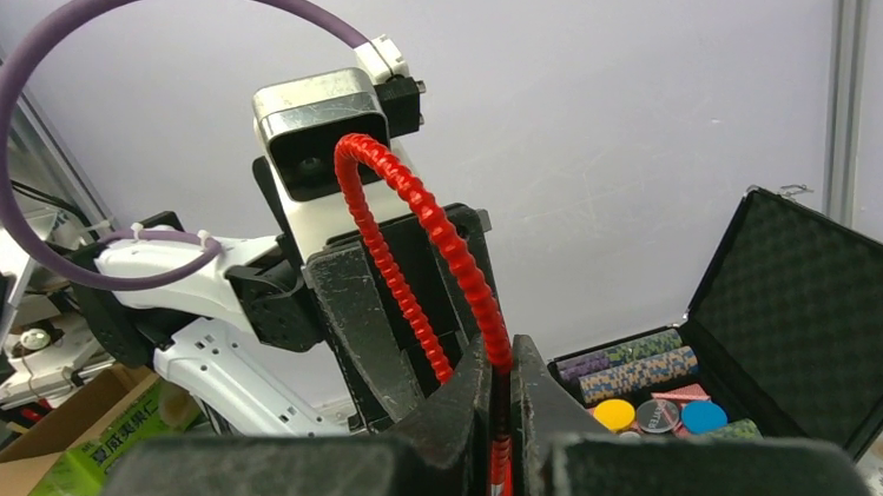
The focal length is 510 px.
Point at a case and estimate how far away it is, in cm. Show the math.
Position in the image: (821, 324)
Opposite edges: (728, 412), (818, 214)
Apparent span = √((818 − 728)² + (412 − 214)²) = 217 px
Real span ≈ 24.0 cm
Depth = focal length × real span ÷ apparent span = 510 × 24.0 ÷ 217 = 56.4 cm
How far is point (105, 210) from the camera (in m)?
0.643
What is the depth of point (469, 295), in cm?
10.8
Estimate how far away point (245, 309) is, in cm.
33.3
